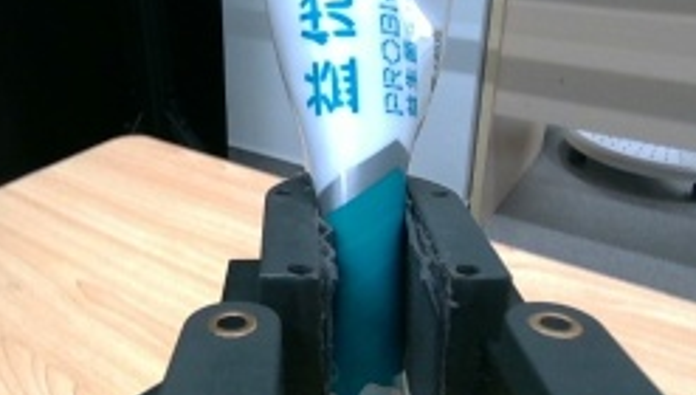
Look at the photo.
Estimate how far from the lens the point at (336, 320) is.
I'd say 9.1 centimeters.
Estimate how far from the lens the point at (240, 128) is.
I'd say 166.5 centimeters.
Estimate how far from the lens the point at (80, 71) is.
I'd say 132.7 centimeters.
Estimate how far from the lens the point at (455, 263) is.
I'd say 7.7 centimeters.
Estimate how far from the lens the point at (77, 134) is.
I'd say 136.4 centimeters.
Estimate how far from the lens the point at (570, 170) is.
I'd say 189.5 centimeters.
